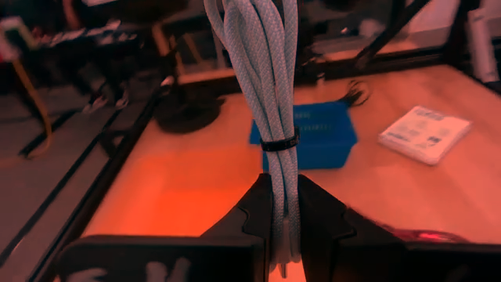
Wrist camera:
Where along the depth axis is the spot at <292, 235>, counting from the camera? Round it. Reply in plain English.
9 cm.
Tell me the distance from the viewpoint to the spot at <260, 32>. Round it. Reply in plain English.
Maybe 7 cm.
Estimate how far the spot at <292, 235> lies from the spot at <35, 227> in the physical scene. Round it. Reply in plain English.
About 206 cm, straight-line.
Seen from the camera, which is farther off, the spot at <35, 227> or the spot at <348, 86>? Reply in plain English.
The spot at <35, 227> is deeper.
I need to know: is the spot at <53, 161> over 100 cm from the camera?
yes
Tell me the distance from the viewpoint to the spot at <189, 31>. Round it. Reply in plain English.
That's 88 cm.
